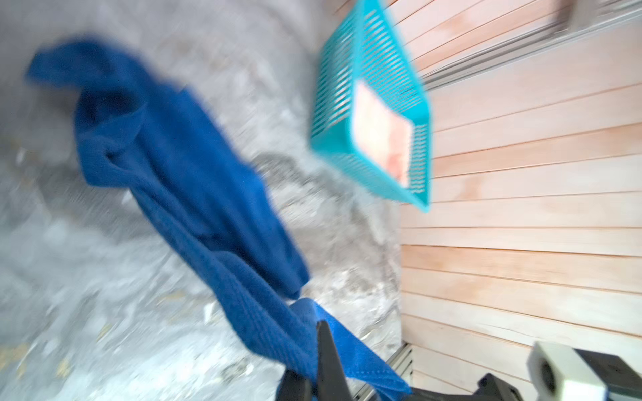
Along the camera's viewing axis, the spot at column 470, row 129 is 61 cm out.
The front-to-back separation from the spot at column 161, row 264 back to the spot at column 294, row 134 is 14 cm.
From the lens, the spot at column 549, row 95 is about 51 cm away.
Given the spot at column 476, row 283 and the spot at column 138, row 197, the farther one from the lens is the spot at column 476, row 283.
